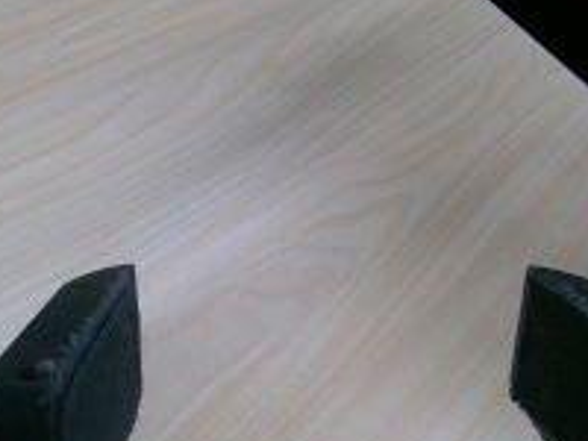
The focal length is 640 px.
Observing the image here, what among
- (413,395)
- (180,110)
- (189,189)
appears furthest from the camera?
(180,110)

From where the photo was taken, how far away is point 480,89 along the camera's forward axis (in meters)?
0.442

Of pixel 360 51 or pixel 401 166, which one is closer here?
pixel 401 166

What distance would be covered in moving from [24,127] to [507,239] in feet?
0.878

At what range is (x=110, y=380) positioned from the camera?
0.274ft

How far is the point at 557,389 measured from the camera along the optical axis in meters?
0.089

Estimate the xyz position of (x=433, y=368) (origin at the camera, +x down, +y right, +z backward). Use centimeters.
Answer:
(7.3, 6.8, -30.9)

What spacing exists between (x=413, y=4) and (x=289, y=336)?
0.937 feet

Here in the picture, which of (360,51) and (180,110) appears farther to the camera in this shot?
(360,51)

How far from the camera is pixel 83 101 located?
0.329m

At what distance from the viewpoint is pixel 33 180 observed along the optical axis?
0.295 m

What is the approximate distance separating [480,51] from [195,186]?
252mm

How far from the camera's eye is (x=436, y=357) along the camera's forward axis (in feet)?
1.027

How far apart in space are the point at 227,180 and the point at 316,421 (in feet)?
0.426

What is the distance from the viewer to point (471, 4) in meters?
0.493

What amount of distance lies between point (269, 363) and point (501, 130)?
237mm

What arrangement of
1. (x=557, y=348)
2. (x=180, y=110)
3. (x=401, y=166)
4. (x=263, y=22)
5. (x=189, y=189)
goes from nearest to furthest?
(x=557, y=348)
(x=189, y=189)
(x=180, y=110)
(x=401, y=166)
(x=263, y=22)

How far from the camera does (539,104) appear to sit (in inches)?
17.86

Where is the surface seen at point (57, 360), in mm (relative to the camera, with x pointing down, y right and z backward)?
(16, -27, -70)

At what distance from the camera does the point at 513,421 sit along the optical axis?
30.6 centimetres

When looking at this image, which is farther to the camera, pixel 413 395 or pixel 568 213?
pixel 568 213

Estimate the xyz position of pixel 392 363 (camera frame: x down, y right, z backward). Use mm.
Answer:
(68, 47, -303)

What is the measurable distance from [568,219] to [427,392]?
16.7cm
